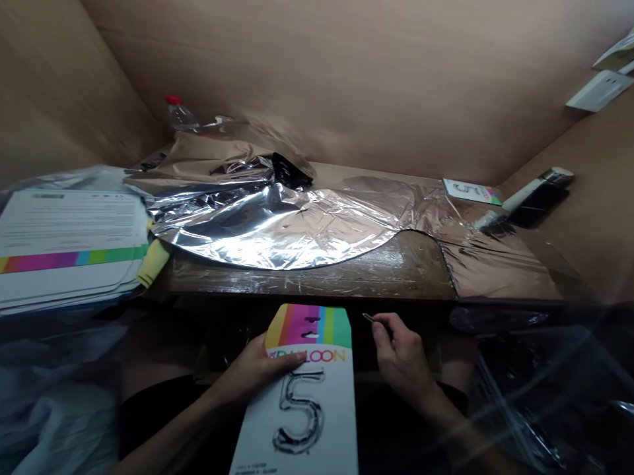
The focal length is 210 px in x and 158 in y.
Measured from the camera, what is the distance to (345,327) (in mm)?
367

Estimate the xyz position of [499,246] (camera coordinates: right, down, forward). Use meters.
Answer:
(0.490, 0.033, 0.484)

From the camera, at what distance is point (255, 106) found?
0.579 metres

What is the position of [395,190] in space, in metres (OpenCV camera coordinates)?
(0.248, -0.196, 0.621)

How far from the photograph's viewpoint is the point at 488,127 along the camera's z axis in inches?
21.26

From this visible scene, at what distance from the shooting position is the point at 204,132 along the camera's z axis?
562mm

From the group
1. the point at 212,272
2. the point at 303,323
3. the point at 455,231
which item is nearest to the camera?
the point at 303,323

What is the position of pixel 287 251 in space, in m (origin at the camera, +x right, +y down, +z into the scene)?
(-0.057, 0.039, 0.442)

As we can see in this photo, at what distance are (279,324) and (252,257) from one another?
0.167m

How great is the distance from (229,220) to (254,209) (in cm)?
5.9

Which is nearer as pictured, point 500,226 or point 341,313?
point 341,313

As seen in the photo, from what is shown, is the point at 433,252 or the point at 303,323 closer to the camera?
the point at 303,323

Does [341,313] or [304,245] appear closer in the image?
[341,313]

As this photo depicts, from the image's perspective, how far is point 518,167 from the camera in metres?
0.620

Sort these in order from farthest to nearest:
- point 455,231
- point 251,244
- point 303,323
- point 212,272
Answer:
point 455,231 → point 251,244 → point 212,272 → point 303,323

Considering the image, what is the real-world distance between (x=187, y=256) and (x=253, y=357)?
0.255 m

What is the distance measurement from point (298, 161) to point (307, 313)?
0.584 meters

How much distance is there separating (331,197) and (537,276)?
0.589 m

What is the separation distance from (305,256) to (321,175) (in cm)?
38.9

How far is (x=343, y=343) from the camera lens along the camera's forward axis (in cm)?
34.3

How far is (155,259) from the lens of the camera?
38.1 centimetres

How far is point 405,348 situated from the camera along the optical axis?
275 millimetres

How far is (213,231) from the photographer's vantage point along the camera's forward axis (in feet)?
1.479
